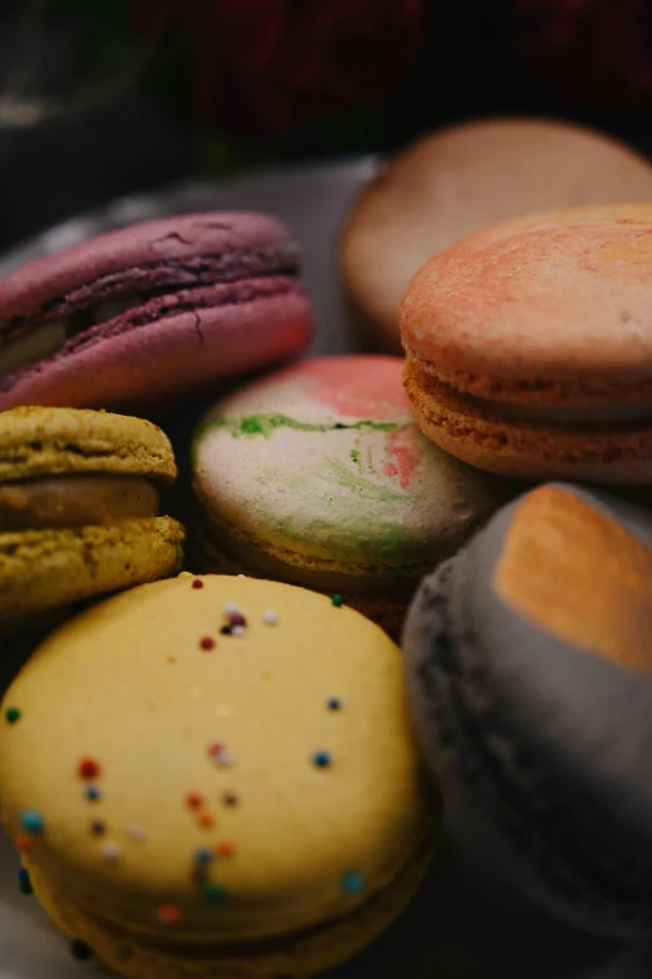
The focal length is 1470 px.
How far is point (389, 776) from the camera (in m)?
0.18
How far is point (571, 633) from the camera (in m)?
0.18
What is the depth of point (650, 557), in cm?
19.1
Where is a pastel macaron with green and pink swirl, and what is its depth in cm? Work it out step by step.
Location: (332, 485)
Endpoints: (192, 447), (480, 525)
Apparent size = sqrt((480 - 192)^2 + (525 - 447)^2) = 298 px
Real size ≈ 4.3 cm
Depth = focal length * real size / apparent size = 1470 * 4.3 / 298 = 21.2 cm
